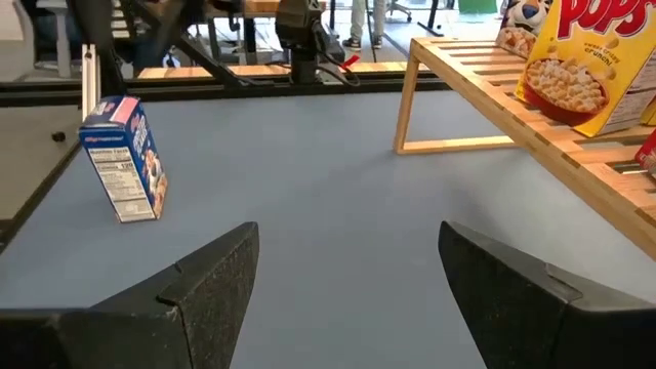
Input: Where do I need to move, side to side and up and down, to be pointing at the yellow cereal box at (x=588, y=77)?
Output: 16.7 centimetres to the right and 4.3 centimetres up
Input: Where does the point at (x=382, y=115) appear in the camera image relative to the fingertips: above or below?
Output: Above
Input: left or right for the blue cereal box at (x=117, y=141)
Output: Left
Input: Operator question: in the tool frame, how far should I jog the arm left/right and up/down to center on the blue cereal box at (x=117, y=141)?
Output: 21.2 centimetres to the left and 2.1 centimetres down
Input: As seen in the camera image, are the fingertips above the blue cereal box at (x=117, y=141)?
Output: No
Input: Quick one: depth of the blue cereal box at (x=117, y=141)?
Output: 32.0 centimetres
